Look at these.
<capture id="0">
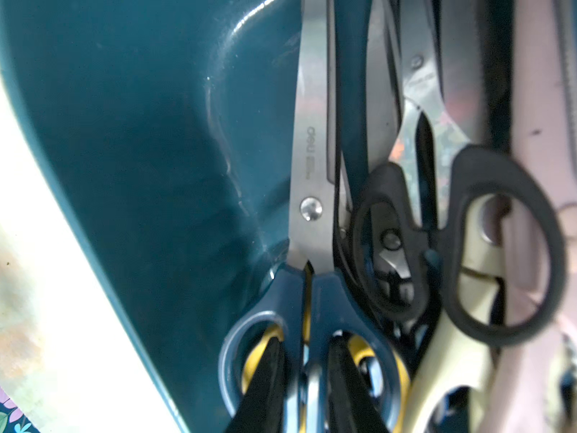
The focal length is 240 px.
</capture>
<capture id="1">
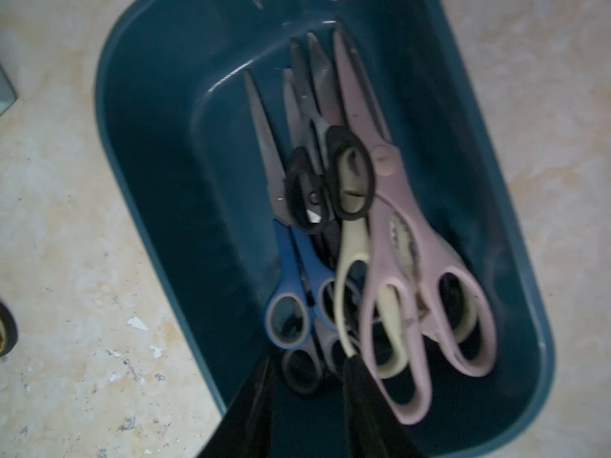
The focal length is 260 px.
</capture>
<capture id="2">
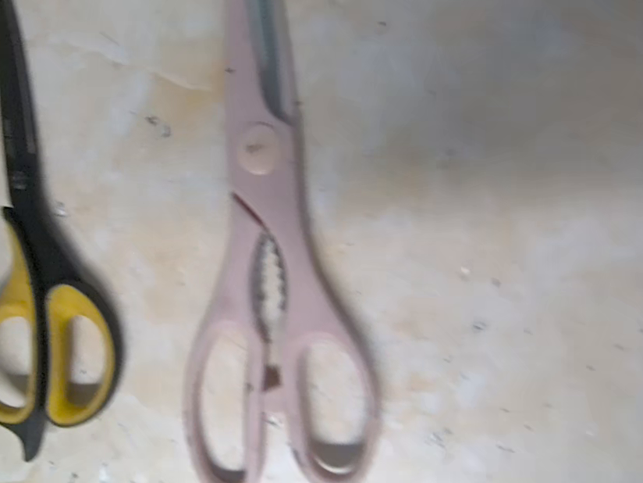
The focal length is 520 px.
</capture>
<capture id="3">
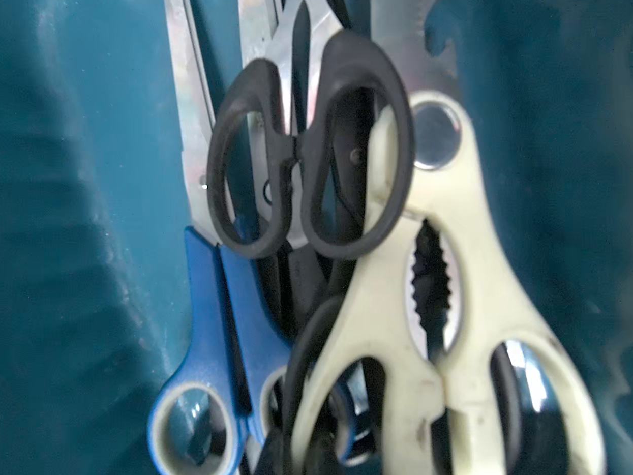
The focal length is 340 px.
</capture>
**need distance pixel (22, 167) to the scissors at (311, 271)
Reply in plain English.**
As the crow flies, pixel (22, 167) to the scissors at (311, 271) is 10.5 cm.

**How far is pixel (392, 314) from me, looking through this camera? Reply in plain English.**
Pixel (392, 314) appears at a camera distance of 8.1 cm.

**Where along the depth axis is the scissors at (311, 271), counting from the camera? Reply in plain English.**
The camera sees the scissors at (311, 271) at a depth of 10.5 cm.

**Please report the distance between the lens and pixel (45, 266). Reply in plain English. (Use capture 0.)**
The distance from the camera to pixel (45, 266) is 22.5 cm.

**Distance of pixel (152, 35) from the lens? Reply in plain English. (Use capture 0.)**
The range from the camera to pixel (152, 35) is 8.3 cm.

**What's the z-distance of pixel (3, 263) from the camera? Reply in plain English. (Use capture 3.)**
The estimated depth of pixel (3, 263) from the camera is 9.6 cm.

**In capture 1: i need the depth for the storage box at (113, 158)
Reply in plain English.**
The range from the camera to the storage box at (113, 158) is 12.7 cm.

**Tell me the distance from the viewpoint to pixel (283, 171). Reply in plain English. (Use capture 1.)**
The distance between the lens and pixel (283, 171) is 17.5 cm.

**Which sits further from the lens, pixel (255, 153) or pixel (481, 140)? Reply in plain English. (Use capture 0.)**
Between pixel (481, 140) and pixel (255, 153), the greater distance from the camera belongs to pixel (255, 153).

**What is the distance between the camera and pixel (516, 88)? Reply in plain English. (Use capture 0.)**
In camera coordinates, pixel (516, 88) has a depth of 6.3 cm.

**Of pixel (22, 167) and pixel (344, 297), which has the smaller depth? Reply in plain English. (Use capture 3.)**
Between pixel (22, 167) and pixel (344, 297), the one that comes first in depth is pixel (344, 297).

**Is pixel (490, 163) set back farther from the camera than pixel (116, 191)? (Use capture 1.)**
no

